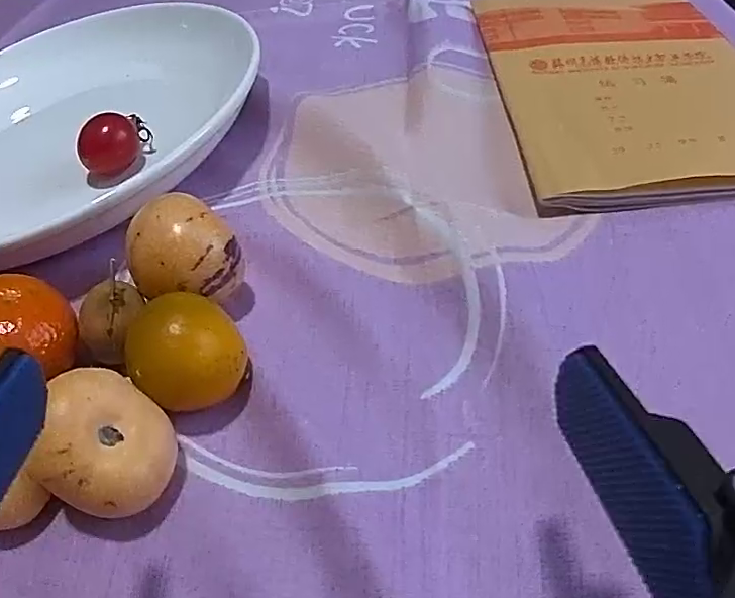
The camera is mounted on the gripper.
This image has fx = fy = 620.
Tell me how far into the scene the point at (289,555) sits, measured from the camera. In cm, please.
16.1

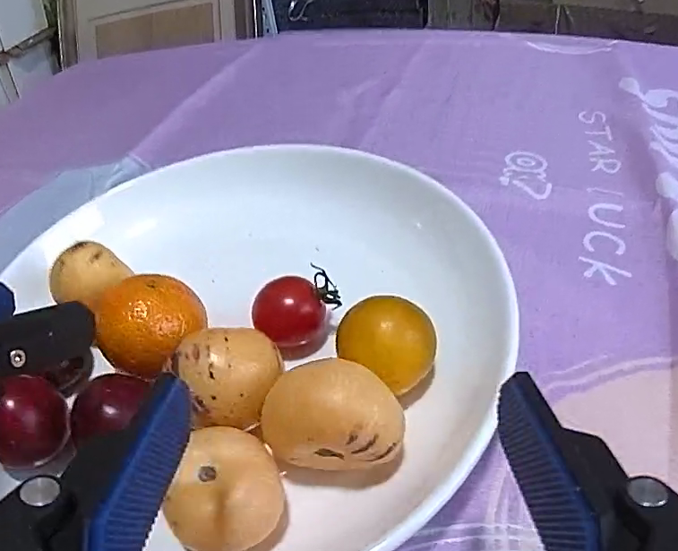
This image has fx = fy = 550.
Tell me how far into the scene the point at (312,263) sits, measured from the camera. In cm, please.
27.8

